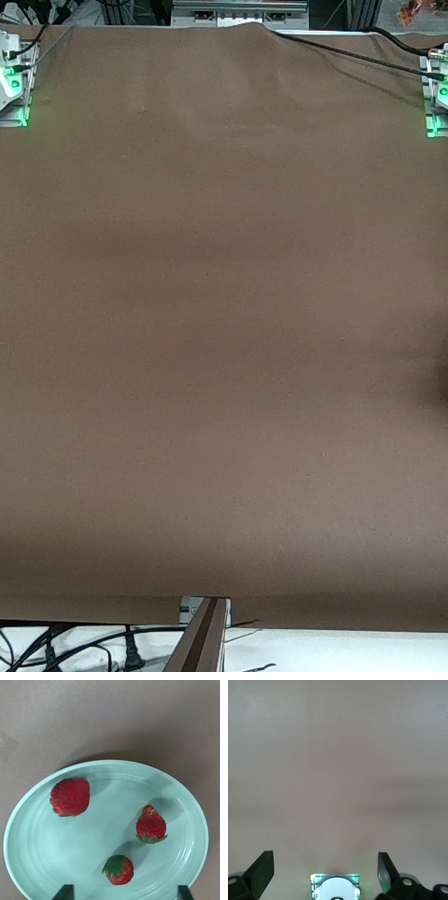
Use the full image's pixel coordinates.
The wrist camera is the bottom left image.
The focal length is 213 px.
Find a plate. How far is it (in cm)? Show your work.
Position in the image: (22, 843)
Edges: (3, 842), (208, 842)
Span in the image = 208 - 3 = 205 px
Real span ~ 19.3 cm
Distance = focal length * real span / span in the image = 213 * 19.3 / 205 = 20.1 cm
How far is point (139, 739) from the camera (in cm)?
18.8
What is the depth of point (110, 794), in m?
0.203
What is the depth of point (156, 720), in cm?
18.4
